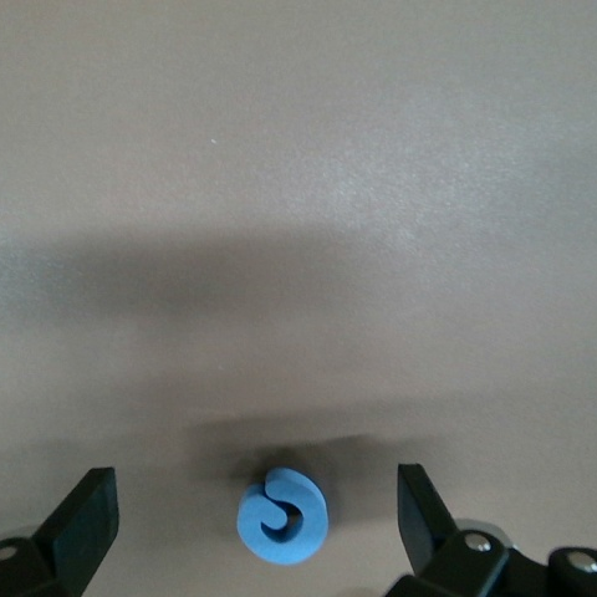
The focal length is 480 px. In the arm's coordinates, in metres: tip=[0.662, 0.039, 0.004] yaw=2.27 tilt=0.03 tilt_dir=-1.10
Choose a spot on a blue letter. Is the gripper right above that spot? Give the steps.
Blue letter: pixel (282, 516)
Where the gripper would land: (259, 463)
Gap right in the picture ≈ 0.009 m
Gap up in the picture ≈ -0.018 m
Picture right, in the arm's axes = (cos(yaw), sin(yaw)) = (cos(2.27), sin(2.27)) = (-0.644, 0.765)
Picture up, in the arm's axes = (-sin(yaw), cos(yaw)) = (-0.765, -0.644)
Move = gap right * picture right + gap up * picture up = 0.009 * (-0.644, 0.765) + (-0.018) * (-0.765, -0.644) = (0.008, 0.018) m
New position = tip + move = (0.662, 0.039) + (0.008, 0.018) = (0.670, 0.057) m
Length of the move = sqrt(0.008^2 + 0.018^2) = 0.01970 m
Lined up (within 0.02 m)? 0.01970 < 0.02, so yes
